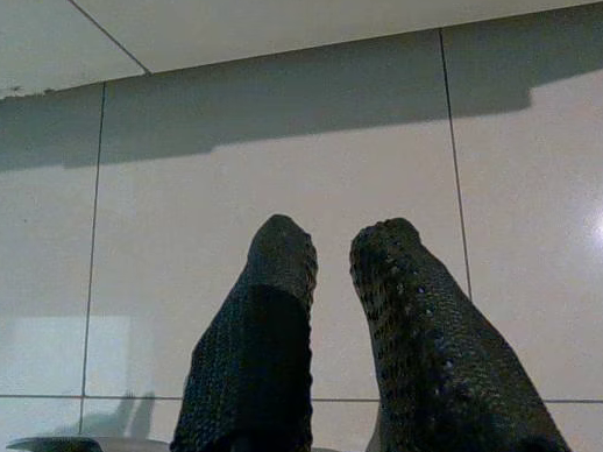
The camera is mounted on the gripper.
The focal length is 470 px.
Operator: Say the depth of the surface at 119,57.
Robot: It's 67.8 cm away.
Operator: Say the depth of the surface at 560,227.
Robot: It's 60.6 cm away.
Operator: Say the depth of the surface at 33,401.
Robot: It's 75.3 cm away.
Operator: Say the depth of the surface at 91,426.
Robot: It's 72.0 cm away.
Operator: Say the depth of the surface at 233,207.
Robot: It's 71.6 cm away.
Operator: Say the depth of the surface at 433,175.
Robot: It's 65.3 cm away.
